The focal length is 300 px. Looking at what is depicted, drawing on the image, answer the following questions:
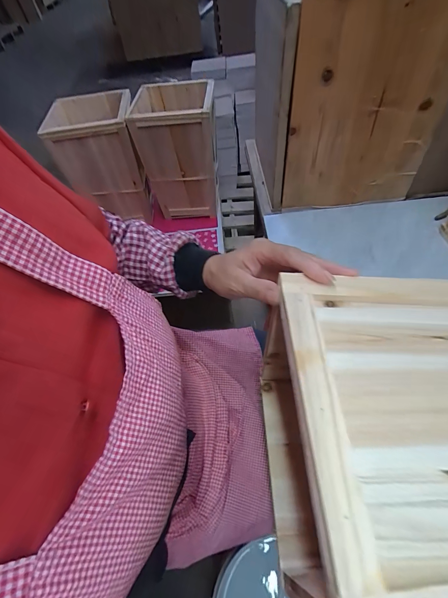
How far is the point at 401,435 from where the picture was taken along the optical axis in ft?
0.664

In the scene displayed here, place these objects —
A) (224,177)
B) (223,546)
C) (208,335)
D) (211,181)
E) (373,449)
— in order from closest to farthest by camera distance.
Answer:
(373,449), (223,546), (208,335), (211,181), (224,177)

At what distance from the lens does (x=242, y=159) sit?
5.950ft

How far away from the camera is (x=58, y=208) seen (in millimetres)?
235

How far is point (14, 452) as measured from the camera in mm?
168

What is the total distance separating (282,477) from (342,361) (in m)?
0.223

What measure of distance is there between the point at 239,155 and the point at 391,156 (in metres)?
1.412

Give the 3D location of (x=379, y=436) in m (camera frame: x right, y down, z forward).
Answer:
(0.106, 0.094, 0.202)

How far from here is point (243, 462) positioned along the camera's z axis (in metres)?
0.515

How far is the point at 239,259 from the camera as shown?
31.6 cm

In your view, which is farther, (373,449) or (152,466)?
(152,466)

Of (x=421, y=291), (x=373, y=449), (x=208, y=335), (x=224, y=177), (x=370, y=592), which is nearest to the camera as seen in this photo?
(x=370, y=592)

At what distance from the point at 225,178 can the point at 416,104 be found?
1.368 m

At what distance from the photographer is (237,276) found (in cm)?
31.3

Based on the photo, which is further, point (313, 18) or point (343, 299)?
point (313, 18)

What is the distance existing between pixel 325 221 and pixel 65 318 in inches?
24.89

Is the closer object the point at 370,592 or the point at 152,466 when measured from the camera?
the point at 370,592

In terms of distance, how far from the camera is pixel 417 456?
0.195 m

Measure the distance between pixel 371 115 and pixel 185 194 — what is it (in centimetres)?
68.5

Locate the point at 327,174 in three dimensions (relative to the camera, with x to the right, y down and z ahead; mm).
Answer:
(231, -278, 663)

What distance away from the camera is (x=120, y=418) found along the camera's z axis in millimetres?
209

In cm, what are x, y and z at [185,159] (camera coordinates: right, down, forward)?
(-12.8, -45.9, 97.1)

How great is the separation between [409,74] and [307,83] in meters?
0.301
